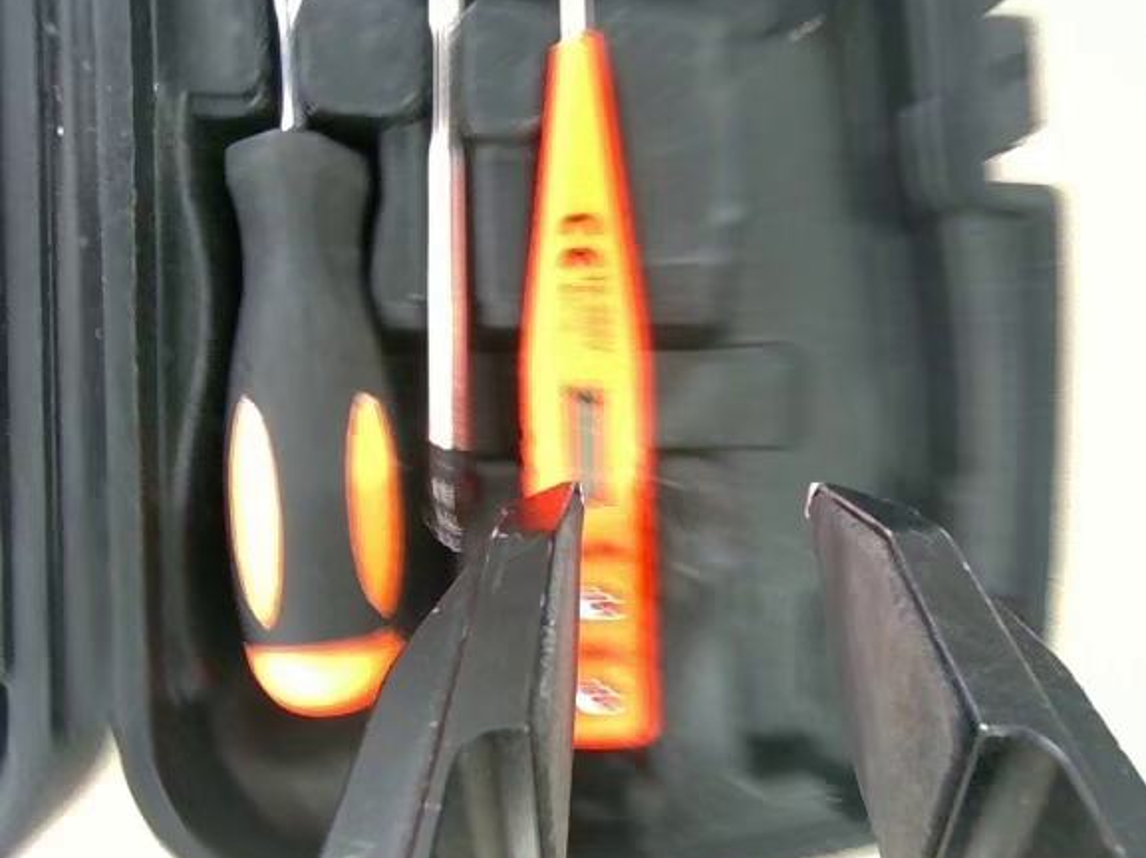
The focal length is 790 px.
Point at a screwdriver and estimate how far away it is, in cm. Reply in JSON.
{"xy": [310, 451], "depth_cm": 10.7}
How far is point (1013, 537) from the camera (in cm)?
12.4
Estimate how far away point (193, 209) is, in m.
0.11
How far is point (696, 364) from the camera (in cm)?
13.3
